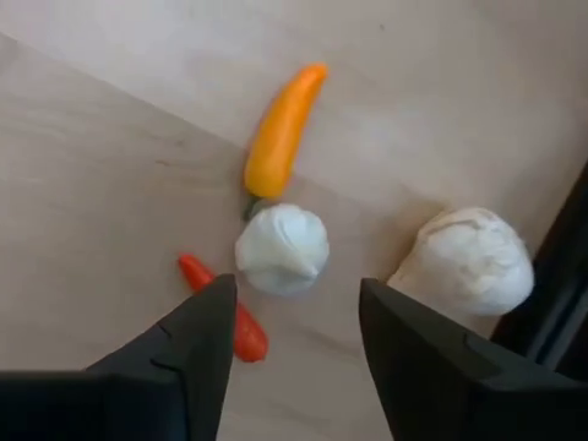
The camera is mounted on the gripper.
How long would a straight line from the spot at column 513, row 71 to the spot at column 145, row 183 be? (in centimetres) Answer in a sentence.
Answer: Measured point to point, the spot at column 513, row 71 and the spot at column 145, row 183 are 16.4 centimetres apart.
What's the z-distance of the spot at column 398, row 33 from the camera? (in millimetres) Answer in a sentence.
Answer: Measured from the camera, the spot at column 398, row 33 is 163 millimetres away.
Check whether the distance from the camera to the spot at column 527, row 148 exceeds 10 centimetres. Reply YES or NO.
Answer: YES
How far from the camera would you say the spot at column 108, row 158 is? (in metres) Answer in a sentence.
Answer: The camera is separated from the spot at column 108, row 158 by 0.139 metres.
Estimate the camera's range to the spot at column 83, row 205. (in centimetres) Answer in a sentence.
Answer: The spot at column 83, row 205 appears at a camera distance of 14.0 centimetres.
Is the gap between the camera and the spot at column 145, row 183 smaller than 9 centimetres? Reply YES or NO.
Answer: NO
